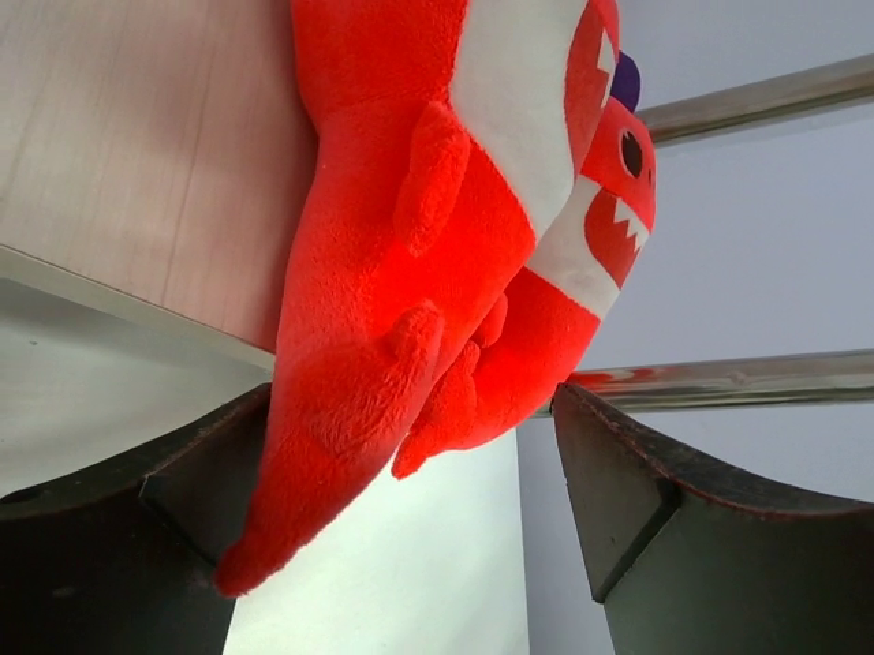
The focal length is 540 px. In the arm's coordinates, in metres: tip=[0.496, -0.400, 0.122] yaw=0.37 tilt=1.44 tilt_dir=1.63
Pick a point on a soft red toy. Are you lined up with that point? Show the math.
Soft red toy: at (560, 296)
Where the gripper would land, going straight down: (155, 421)
Error right in the image ≈ 0.099 m
Error up in the image ≈ 0.065 m
Image right, in the arm's axes = (cos(yaw), sin(yaw)) = (cos(0.37), sin(0.37)) = (0.932, 0.362)
Image up, in the arm's axes = (-sin(yaw), cos(yaw)) = (-0.362, 0.932)
Move = error right * image right + error up * image up = 0.099 * (0.932, 0.362) + 0.065 * (-0.362, 0.932) = (0.069, 0.096) m
Target = tip + move = (0.496, -0.400) + (0.069, 0.096) = (0.565, -0.304) m
Distance to move = sqrt(0.069^2 + 0.096^2) = 0.118 m
Lined up (within 0.02 m)? 0.118 >= 0.02, so no
